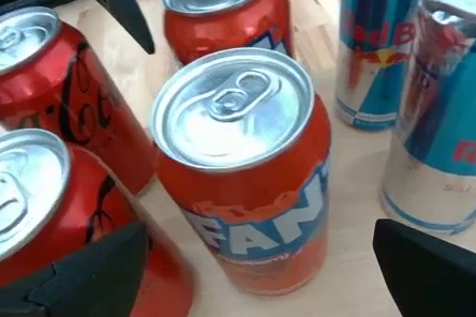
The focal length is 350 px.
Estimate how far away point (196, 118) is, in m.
0.117
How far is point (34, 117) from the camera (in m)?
0.179
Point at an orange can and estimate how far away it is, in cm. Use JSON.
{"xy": [226, 11], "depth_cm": 15.1}
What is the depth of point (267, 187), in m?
0.111
